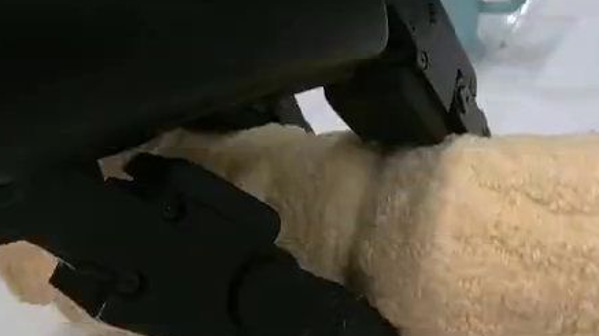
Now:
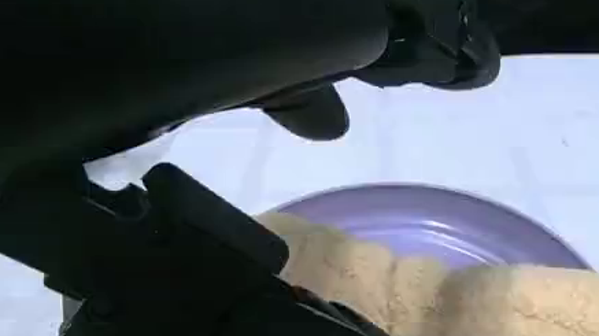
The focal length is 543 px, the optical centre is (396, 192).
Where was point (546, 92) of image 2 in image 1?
out of view
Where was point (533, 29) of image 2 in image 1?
out of view
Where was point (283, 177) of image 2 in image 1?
out of view
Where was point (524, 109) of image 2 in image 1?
out of view
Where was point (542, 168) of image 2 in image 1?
out of view
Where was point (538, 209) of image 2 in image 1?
out of view
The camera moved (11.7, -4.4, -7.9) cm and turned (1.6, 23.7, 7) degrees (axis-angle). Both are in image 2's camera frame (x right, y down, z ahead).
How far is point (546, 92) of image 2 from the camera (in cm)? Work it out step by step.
Same point in image 1: out of view, so can't triangulate
Depth by eye: about 45.2 cm
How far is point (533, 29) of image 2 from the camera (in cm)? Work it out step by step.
Same point in image 1: out of view, so can't triangulate
Depth by eye: about 80.0 cm
